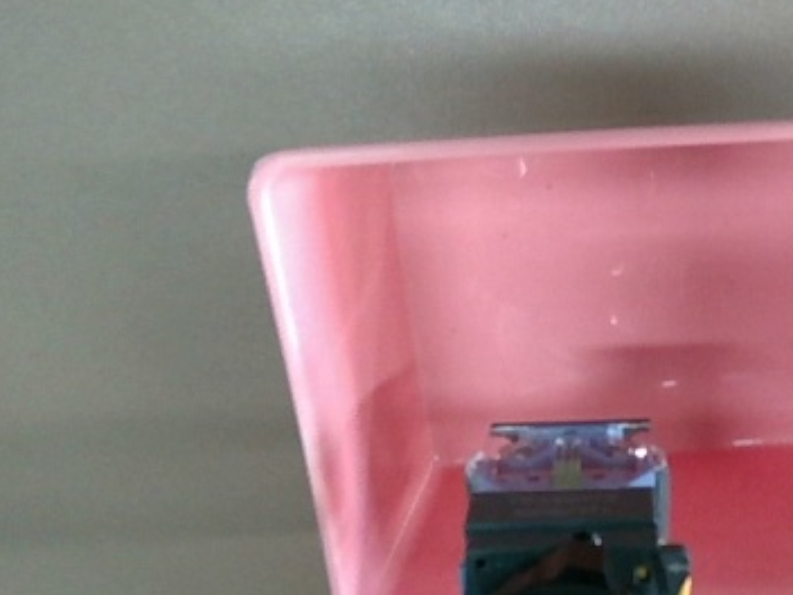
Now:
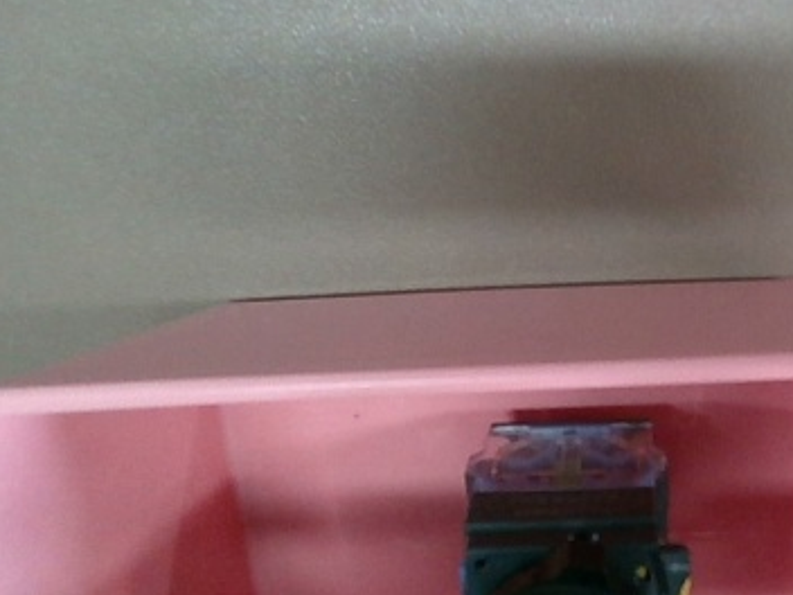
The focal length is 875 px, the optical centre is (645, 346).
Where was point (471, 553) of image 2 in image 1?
on the gripper
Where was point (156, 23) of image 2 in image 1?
out of view
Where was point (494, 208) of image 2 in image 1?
[615, 62]
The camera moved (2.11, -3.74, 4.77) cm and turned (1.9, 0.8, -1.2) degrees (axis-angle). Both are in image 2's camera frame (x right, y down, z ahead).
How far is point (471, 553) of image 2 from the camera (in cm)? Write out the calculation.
In image 1: it moves with the camera, so can't triangulate
Depth by eye: about 14.1 cm
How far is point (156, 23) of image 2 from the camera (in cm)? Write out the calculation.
In image 1: out of view, so can't triangulate
Depth by eye: about 16.2 cm
